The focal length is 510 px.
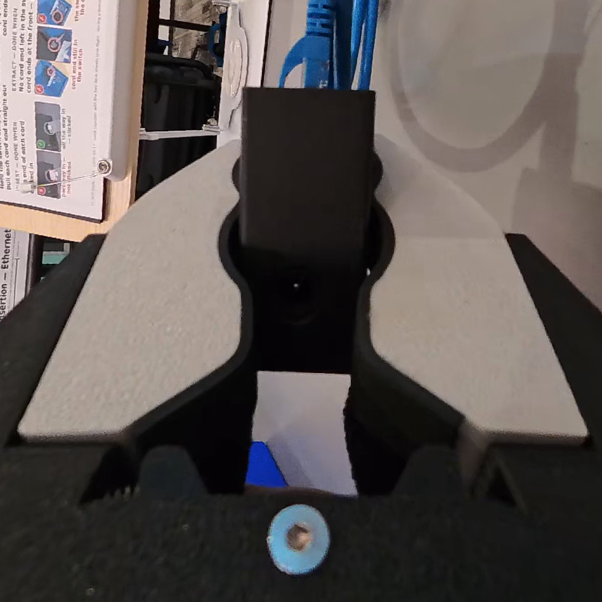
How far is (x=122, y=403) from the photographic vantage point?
0.231ft

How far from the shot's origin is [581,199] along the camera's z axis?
150 mm

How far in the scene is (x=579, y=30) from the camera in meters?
0.14

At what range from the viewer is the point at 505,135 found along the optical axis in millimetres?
175

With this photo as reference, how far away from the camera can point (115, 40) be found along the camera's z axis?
35.9 centimetres

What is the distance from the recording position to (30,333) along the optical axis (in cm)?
7.8

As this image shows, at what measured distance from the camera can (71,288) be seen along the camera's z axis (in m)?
0.08

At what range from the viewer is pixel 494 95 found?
0.18 meters

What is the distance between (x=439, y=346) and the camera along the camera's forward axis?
0.08m

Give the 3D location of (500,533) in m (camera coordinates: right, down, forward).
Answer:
(0.019, 0.021, 0.056)
